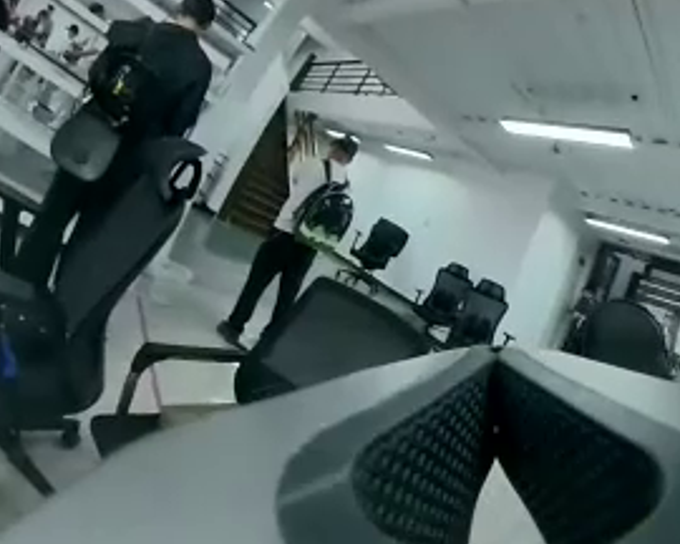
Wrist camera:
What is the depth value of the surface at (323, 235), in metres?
Approximately 2.653 metres.
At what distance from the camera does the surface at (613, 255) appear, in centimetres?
480.9 centimetres or so.
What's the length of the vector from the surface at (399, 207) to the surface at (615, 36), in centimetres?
Roughly 429.4 centimetres in a straight line.
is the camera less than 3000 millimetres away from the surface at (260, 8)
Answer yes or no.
No
